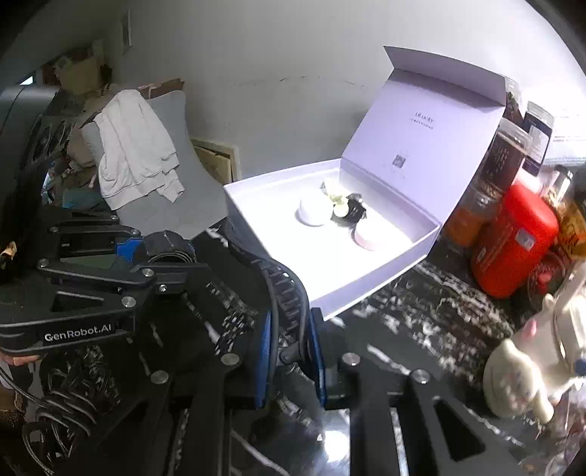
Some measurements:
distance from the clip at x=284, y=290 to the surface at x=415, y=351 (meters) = 0.188
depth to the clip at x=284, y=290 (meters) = 0.121
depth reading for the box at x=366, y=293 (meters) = 0.261
